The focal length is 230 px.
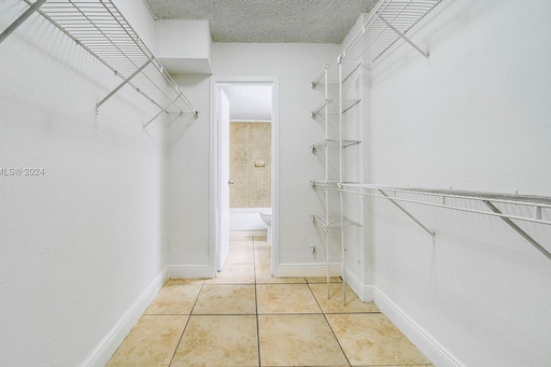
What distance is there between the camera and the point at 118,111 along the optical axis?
126 cm

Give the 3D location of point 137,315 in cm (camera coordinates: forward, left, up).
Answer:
(152, 95, -89)

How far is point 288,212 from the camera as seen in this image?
229 cm

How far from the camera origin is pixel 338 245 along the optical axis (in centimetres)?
234

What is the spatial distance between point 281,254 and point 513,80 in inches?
75.3

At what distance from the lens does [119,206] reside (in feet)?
4.26

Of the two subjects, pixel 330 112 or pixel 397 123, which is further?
pixel 330 112

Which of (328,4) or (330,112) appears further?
(330,112)

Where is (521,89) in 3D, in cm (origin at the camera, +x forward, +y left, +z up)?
(91, -85, 33)

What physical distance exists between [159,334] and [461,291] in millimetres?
1647

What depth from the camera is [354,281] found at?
2.10 m

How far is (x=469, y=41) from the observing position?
1.08 meters

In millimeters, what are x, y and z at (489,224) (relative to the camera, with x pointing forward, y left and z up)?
(1057, -840, -158)

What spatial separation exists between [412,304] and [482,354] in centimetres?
42

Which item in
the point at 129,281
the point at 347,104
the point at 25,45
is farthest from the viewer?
the point at 347,104

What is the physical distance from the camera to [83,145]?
972mm

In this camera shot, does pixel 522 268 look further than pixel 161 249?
No

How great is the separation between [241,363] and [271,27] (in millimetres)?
2391

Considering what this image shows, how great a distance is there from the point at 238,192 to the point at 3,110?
13.4 feet

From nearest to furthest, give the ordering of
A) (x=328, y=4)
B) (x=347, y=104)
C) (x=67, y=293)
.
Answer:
1. (x=67, y=293)
2. (x=328, y=4)
3. (x=347, y=104)

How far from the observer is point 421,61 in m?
1.38

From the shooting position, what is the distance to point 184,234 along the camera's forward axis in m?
2.18

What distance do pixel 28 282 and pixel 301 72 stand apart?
2344 mm
